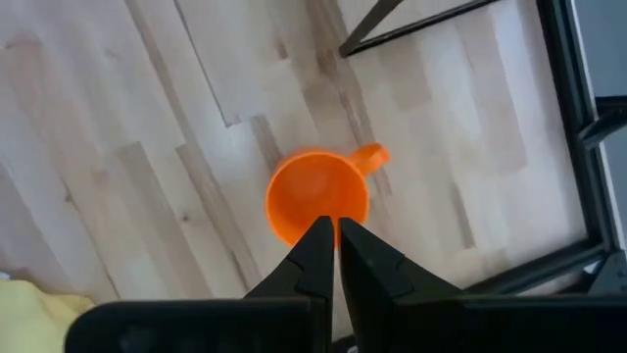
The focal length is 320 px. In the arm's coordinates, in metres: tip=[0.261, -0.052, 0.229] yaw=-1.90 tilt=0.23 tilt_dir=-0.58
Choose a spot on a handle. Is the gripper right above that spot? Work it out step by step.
Handle: at (370, 156)
Spot straight below the gripper: (309, 162)
Error right in the picture ≈ 0.050 m
Error up in the picture ≈ 0.013 m
Picture right, in the arm's axes = (cos(yaw), sin(yaw)) = (cos(-1.90), sin(-1.90)) = (-0.323, -0.946)
Picture up, in the arm's axes = (-sin(yaw), cos(yaw)) = (0.946, -0.323)
Move = error right × picture right + error up × picture up = 0.050 × (-0.323, -0.946) + 0.013 × (0.946, -0.323) = (-0.004, -0.051) m
Goal = tip + move = (0.261, -0.052) + (-0.004, -0.051) = (0.257, -0.103) m
Length of the move = √((-0.004)² + (-0.051)²) = 0.051 m
Lined up (within 0.02 m)? 0.051 ≥ 0.02, so no
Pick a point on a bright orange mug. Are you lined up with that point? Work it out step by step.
Bright orange mug: at (316, 186)
Spot straight below the gripper: (309, 162)
Error right in the picture ≈ 0.008 m
Error up in the picture ≈ -0.026 m
Picture right, in the arm's axes = (cos(yaw), sin(yaw)) = (cos(-1.90), sin(-1.90)) = (-0.323, -0.946)
Picture up, in the arm's axes = (-sin(yaw), cos(yaw)) = (0.946, -0.323)
Move = error right × picture right + error up × picture up = 0.008 × (-0.323, -0.946) + (-0.026) × (0.946, -0.323) = (-0.027, 0.001) m
Goal = tip + move = (0.261, -0.052) + (-0.027, 0.001) = (0.234, -0.051) m
Length of the move = √((-0.027)² + 0.001²) = 0.027 m
Lined up (within 0.02 m)? 0.027 ≥ 0.02, so no
